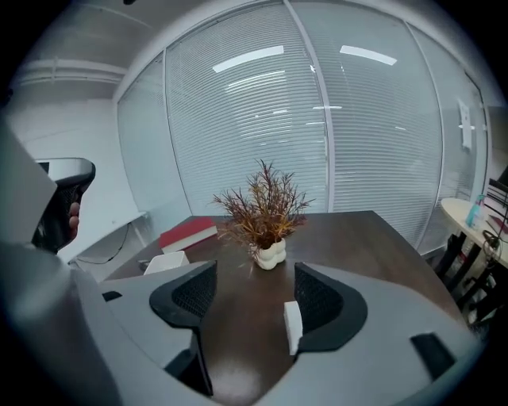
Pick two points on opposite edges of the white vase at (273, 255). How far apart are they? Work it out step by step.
Actual span ≈ 8.7 cm
Edge pixels: (256, 263), (285, 250)
Span in the image = √((285 - 256)² + (263 - 250)²) = 32 px
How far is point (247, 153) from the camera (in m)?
0.681
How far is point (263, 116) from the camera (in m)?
0.579
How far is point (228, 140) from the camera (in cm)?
67.7
